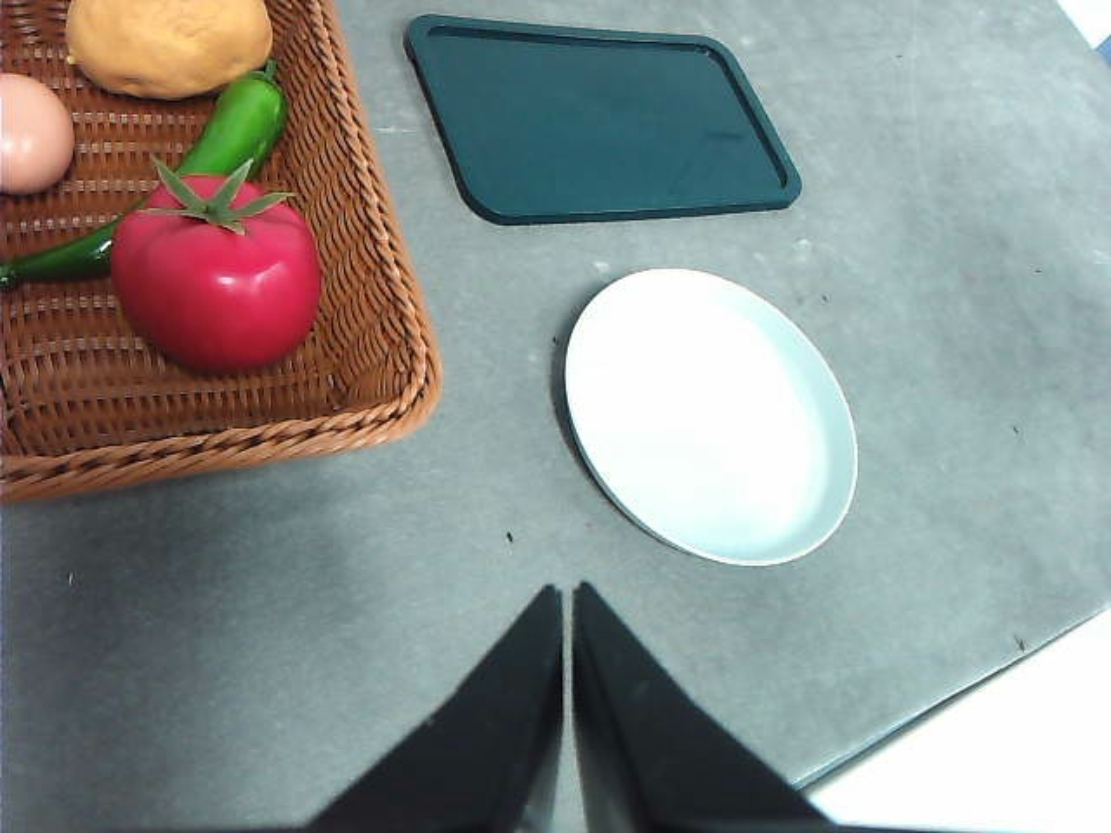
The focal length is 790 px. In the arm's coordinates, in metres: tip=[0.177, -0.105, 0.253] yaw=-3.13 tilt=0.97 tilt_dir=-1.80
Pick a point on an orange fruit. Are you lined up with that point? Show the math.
Orange fruit: at (169, 40)
Where the gripper would land if lowered straight down: (372, 804)
Offset right in the picture ≈ -0.143 m
Offset up in the picture ≈ 0.301 m
Picture right, in the arm's axes = (cos(yaw), sin(yaw)) = (cos(-3.13), sin(-3.13)) = (-1.000, -0.012)
Picture up, in the arm's axes = (-sin(yaw), cos(yaw)) = (0.012, -1.000)
Move = offset right × picture right + offset up × picture up = -0.143 × (-1.000, -0.012) + 0.301 × (0.012, -1.000) = (0.147, -0.299) m
New position = tip + move = (0.177, -0.105) + (0.147, -0.299) = (0.324, -0.404) m
Distance to move = √(0.147² + (-0.299)²) = 0.333 m
Lined up (within 0.02 m)? 0.333 ≥ 0.02, so no
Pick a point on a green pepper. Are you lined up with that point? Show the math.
Green pepper: at (219, 141)
Where the gripper would land if lowered straight down: (372, 804)
Offset right in the picture ≈ -0.115 m
Offset up in the picture ≈ 0.270 m
Picture right, in the arm's axes = (cos(yaw), sin(yaw)) = (cos(-3.13), sin(-3.13)) = (-1.000, -0.012)
Picture up, in the arm's axes = (-sin(yaw), cos(yaw)) = (0.012, -1.000)
Move = offset right × picture right + offset up × picture up = -0.115 × (-1.000, -0.012) + 0.270 × (0.012, -1.000) = (0.118, -0.269) m
New position = tip + move = (0.177, -0.105) + (0.118, -0.269) = (0.295, -0.374) m
Distance to move = √(0.118² + (-0.269)²) = 0.294 m
Lined up (within 0.02 m)? 0.294 ≥ 0.02, so no
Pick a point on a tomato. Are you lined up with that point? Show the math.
Tomato: at (219, 280)
Where the gripper would land if lowered straight down: (372, 804)
Offset right in the picture ≈ -0.090 m
Offset up in the picture ≈ 0.162 m
Picture right, in the arm's axes = (cos(yaw), sin(yaw)) = (cos(-3.13), sin(-3.13)) = (-1.000, -0.012)
Picture up, in the arm's axes = (-sin(yaw), cos(yaw)) = (0.012, -1.000)
Move = offset right × picture right + offset up × picture up = -0.090 × (-1.000, -0.012) + 0.162 × (0.012, -1.000) = (0.092, -0.161) m
New position = tip + move = (0.177, -0.105) + (0.092, -0.161) = (0.269, -0.266) m
Distance to move = √(0.092² + (-0.161)²) = 0.185 m
Lined up (within 0.02 m)? 0.185 ≥ 0.02, so no
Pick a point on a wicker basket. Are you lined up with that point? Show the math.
Wicker basket: at (375, 375)
Where the gripper would land if lowered straight down: (372, 804)
Offset right in the picture ≈ -0.027 m
Offset up in the picture ≈ 0.166 m
Picture right, in the arm's axes = (cos(yaw), sin(yaw)) = (cos(-3.13), sin(-3.13)) = (-1.000, -0.012)
Picture up, in the arm's axes = (-sin(yaw), cos(yaw)) = (0.012, -1.000)
Move = offset right × picture right + offset up × picture up = -0.027 × (-1.000, -0.012) + 0.166 × (0.012, -1.000) = (0.029, -0.166) m
New position = tip + move = (0.177, -0.105) + (0.029, -0.166) = (0.206, -0.271) m
Distance to move = √(0.029² + (-0.166)²) = 0.169 m
Lined up (within 0.02 m)? 0.169 ≥ 0.02, so no
